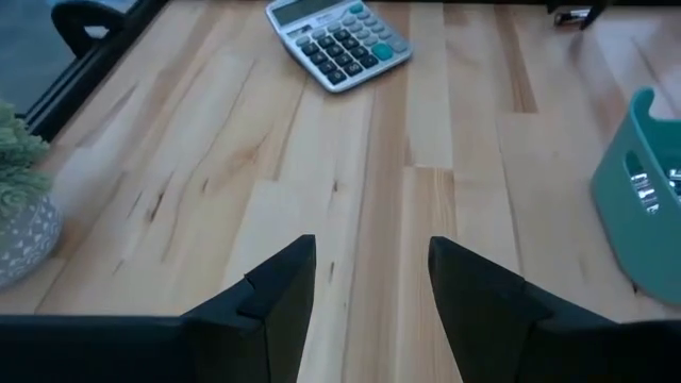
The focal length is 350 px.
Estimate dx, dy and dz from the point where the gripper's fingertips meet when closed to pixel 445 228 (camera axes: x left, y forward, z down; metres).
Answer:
(-0.071, 0.167, 0.008)

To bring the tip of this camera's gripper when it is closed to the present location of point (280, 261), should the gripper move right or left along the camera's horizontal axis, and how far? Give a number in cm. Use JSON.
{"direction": "left", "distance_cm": 2.6}

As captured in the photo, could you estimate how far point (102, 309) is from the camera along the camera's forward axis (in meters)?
0.251

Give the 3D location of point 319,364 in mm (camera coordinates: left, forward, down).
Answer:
(16, 224, 110)

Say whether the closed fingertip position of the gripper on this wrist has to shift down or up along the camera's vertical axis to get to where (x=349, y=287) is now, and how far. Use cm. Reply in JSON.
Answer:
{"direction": "down", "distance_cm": 4.9}

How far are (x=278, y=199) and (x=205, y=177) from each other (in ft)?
0.249

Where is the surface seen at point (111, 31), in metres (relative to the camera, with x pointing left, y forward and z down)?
(0.302, 0.443, -0.213)

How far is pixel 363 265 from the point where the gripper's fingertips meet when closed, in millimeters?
157

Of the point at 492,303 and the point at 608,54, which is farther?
the point at 608,54

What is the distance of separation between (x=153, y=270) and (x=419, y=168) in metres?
0.237

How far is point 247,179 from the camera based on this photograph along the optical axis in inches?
12.40

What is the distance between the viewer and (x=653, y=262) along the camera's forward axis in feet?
0.713

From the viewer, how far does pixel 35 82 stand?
1.325 ft

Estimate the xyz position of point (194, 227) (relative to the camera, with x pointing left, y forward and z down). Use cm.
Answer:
(12.6, 28.9, 2.7)

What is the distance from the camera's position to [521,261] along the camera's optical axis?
25.8cm

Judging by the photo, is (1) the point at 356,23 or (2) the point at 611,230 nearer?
(2) the point at 611,230

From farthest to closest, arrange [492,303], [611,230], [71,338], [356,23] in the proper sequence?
[356,23], [611,230], [492,303], [71,338]

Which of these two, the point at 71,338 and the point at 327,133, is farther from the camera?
the point at 327,133

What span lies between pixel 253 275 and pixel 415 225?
0.710 feet

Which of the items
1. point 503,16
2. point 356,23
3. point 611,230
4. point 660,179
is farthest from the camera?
point 503,16

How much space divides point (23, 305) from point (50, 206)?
75mm

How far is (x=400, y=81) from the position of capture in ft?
1.262

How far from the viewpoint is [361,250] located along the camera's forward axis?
26.9 centimetres

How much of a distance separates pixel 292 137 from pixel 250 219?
0.097m

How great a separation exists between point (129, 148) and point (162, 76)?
11.6 cm

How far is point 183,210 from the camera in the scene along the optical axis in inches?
11.76

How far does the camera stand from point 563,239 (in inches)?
10.46
